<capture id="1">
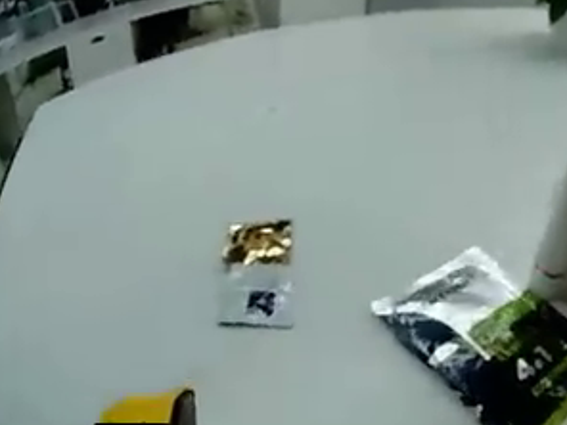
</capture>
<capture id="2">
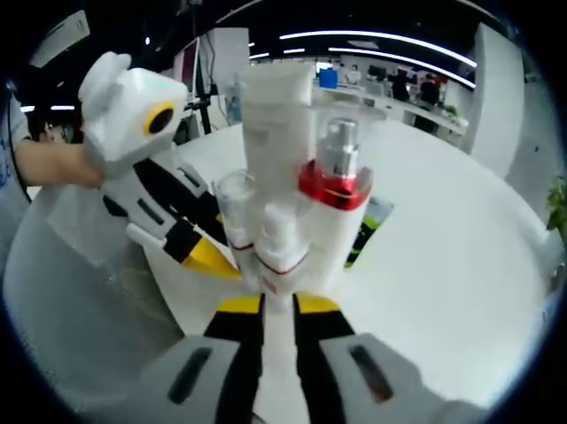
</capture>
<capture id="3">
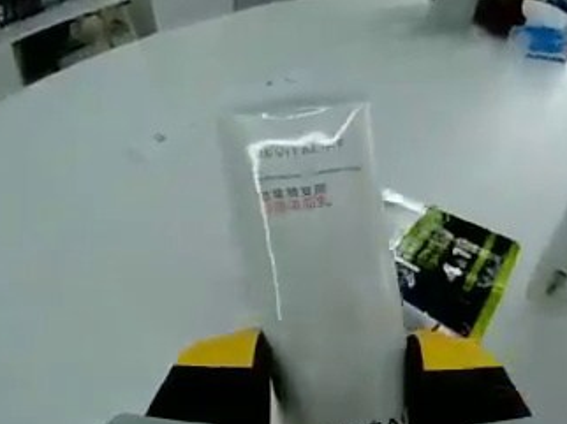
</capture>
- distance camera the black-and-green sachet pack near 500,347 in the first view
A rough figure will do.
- 10 inches
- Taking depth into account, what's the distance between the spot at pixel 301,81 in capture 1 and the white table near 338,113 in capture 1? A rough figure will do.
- 7 inches
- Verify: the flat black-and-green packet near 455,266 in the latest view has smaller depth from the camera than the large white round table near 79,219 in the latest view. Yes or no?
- yes
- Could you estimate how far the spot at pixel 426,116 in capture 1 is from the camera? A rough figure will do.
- 21 inches
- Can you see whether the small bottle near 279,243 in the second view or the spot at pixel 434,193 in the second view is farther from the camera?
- the spot at pixel 434,193 in the second view
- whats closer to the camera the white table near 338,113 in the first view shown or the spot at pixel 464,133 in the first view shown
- the spot at pixel 464,133 in the first view shown
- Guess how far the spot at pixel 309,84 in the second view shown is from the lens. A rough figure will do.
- 3 inches
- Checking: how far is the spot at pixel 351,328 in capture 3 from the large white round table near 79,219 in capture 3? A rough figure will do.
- 14 inches
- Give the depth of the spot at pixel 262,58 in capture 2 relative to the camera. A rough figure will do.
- 165 inches
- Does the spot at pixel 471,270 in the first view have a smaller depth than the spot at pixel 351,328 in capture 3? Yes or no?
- no
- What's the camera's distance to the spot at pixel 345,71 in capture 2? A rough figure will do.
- 149 inches
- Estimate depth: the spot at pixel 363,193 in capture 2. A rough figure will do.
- 3 inches
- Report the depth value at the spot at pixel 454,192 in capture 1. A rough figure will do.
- 16 inches
